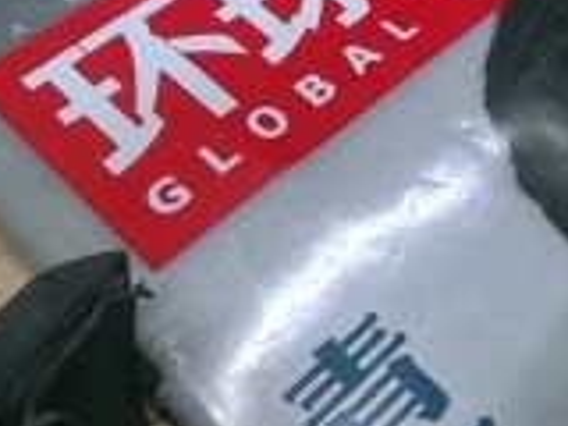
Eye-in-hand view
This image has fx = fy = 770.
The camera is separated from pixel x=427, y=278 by 9.9 cm.
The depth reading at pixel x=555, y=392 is 9.2 cm.
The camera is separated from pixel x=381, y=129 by 11.4 cm.
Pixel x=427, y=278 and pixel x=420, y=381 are 1.4 cm apart.
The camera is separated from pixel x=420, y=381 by 9.2 cm.
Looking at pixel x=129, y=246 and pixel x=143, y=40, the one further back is pixel x=143, y=40.
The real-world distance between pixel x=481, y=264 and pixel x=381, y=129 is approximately 2.6 cm.
